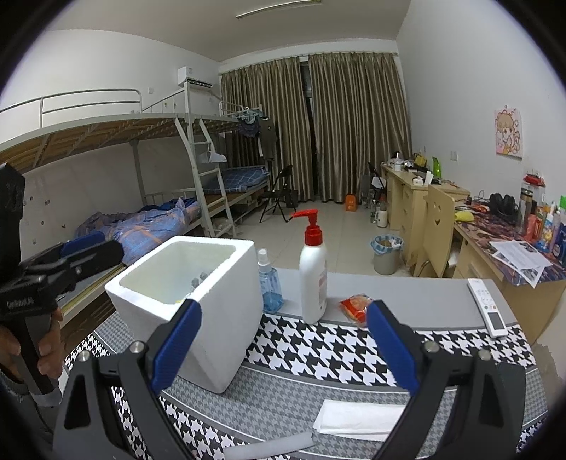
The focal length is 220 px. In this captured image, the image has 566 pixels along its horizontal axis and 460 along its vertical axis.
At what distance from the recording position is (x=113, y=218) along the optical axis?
5.360 ft

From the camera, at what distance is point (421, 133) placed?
2324 millimetres

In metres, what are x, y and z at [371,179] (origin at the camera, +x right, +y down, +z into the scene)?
(1.316, -0.924, 2.962)

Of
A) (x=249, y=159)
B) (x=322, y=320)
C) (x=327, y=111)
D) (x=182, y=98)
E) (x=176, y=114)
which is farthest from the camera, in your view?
(x=249, y=159)

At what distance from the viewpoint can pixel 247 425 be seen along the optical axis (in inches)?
7.83

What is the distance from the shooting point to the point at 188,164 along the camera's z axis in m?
3.014

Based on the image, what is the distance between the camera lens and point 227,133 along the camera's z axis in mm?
3721

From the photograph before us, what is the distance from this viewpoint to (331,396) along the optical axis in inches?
9.12

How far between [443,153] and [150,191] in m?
3.508

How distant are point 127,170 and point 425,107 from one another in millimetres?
3781

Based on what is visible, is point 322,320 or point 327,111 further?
point 327,111

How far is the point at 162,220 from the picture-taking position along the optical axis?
1.454 m

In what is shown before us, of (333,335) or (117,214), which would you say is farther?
(117,214)

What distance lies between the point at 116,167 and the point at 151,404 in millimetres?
2729

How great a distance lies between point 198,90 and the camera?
113.85 inches

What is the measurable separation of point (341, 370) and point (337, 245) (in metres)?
2.033

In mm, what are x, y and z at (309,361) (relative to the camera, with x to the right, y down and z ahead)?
(39, 183, 292)

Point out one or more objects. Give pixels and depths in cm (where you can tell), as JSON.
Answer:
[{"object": "red snack packet", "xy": [356, 306], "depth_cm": 36.3}, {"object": "blue spray bottle", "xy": [270, 283], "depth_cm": 38.4}, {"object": "white foam tube", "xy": [269, 449]}, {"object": "white remote", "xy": [486, 308]}, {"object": "folded white tissue", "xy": [357, 418], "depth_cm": 18.3}]
